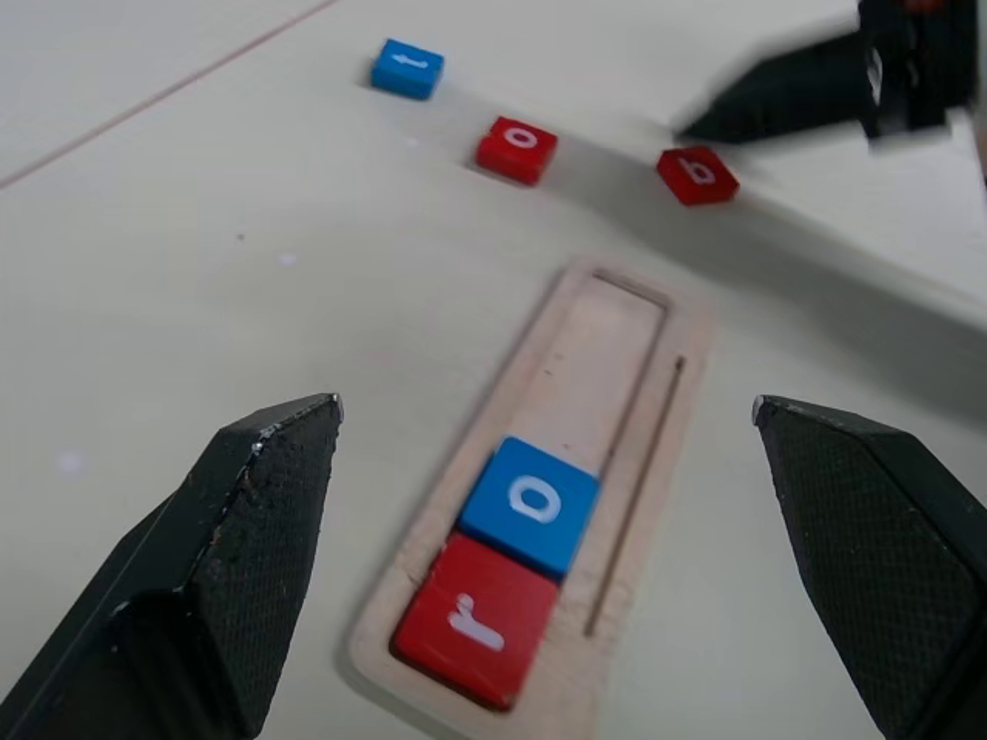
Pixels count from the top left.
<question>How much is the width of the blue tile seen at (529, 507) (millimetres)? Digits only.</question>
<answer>30</answer>
